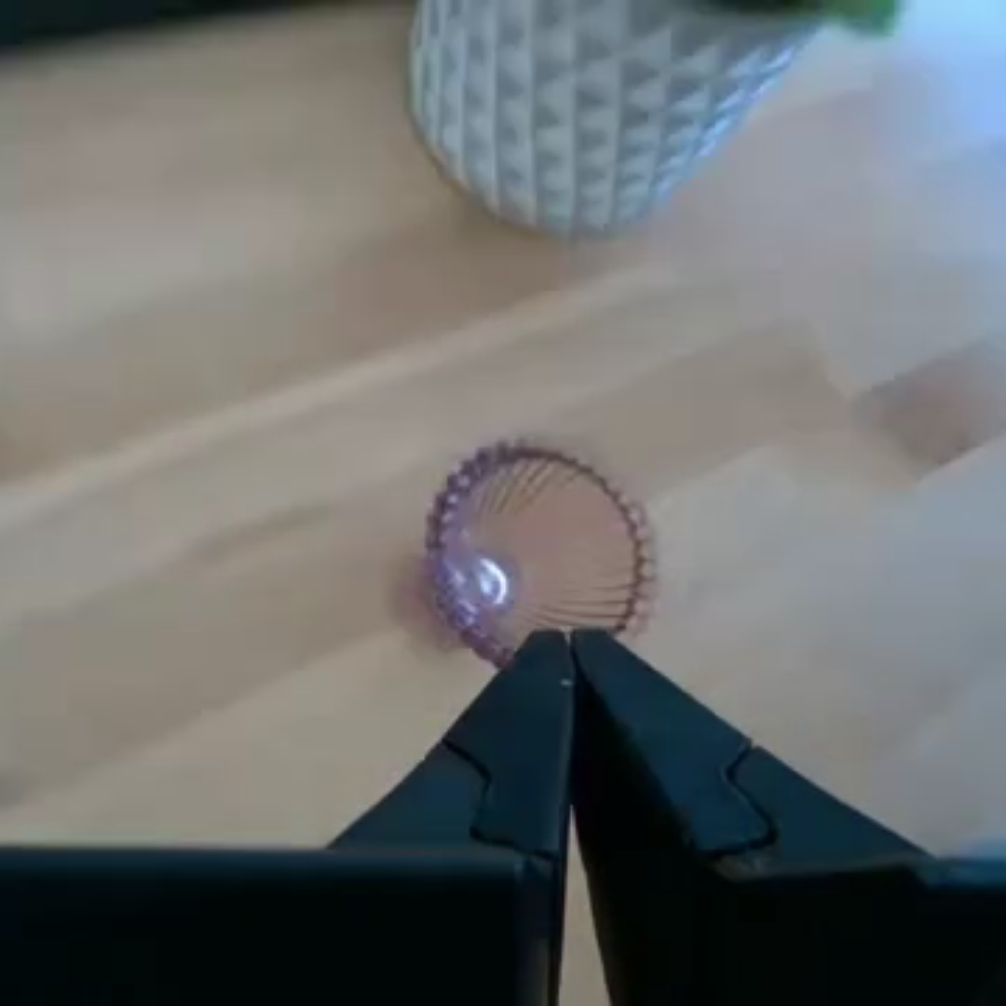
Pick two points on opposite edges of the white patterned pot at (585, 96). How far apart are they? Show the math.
Physical size ~ 12.7 cm
Edges: (414, 118), (741, 118)
Size in the image = 741 - 414 = 327 px
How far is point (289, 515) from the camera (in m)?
0.317
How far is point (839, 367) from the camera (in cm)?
42.0
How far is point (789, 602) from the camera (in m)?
0.382
